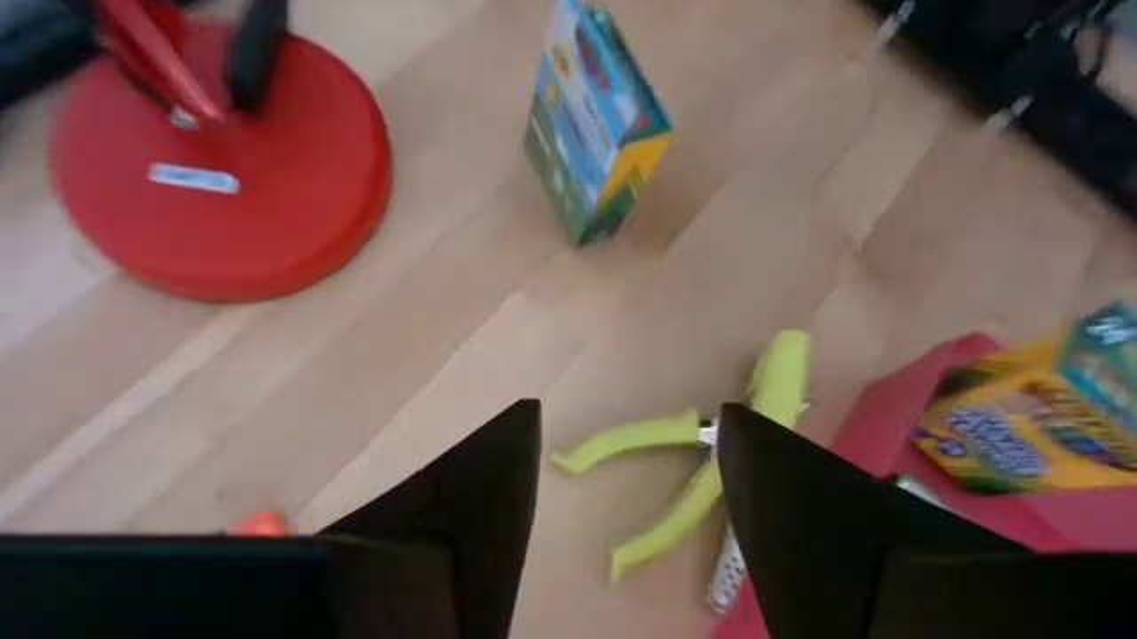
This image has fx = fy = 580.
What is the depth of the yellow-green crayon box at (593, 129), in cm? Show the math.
Physical size ≈ 8.9 cm
Opposite edges: (547, 37), (632, 207)
Apparent size = √((632 − 547)² + (207 − 37)²) = 190 px
Distance from the camera = focal length × physical size / apparent size = 580 × 8.9 / 190 = 27.2 cm
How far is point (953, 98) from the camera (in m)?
0.435
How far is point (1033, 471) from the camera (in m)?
0.289
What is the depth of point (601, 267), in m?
0.326
